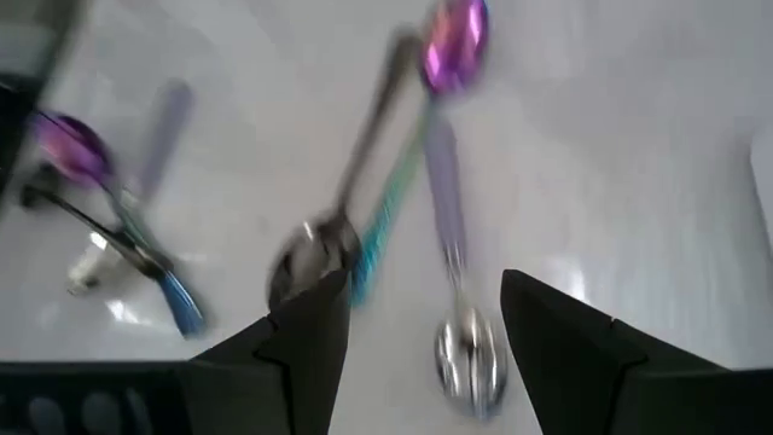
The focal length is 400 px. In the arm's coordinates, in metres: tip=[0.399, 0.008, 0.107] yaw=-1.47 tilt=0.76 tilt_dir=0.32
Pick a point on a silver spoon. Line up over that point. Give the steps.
Silver spoon: pixel (320, 251)
Spot straight below the gripper: (454, 328)
Offset right in the picture ≈ -0.067 m
Offset up in the picture ≈ 0.039 m
Picture right, in the arm's axes = (cos(yaw), sin(yaw)) = (cos(-1.47), sin(-1.47)) = (0.101, -0.995)
Picture up, in the arm's axes = (-sin(yaw), cos(yaw)) = (0.995, 0.101)
Move = offset right × picture right + offset up × picture up = -0.067 × (0.101, -0.995) + 0.039 × (0.995, 0.101) = (0.032, 0.071) m
New position = tip + move = (0.399, 0.008) + (0.032, 0.071) = (0.431, 0.079) m
Length of the move = √(0.032² + 0.071²) = 0.078 m
Lined up before moving (within 0.02 m)? 0.078 ≥ 0.02, so no
